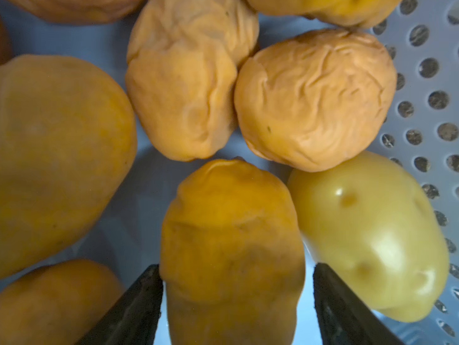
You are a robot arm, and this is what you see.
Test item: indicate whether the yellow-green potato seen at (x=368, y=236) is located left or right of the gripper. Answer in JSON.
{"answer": "right"}
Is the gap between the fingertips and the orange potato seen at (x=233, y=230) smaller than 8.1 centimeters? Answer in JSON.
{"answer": true}
